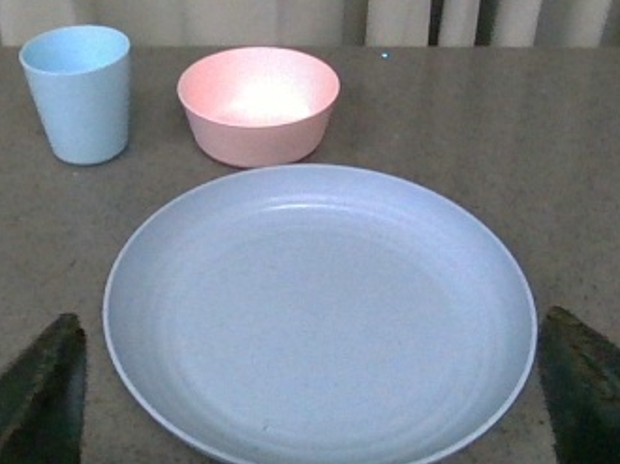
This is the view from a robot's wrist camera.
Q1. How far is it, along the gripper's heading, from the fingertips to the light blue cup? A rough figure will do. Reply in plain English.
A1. About 386 millimeters along the axis.

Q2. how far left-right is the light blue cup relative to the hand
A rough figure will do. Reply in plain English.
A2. Around 129 millimeters left.

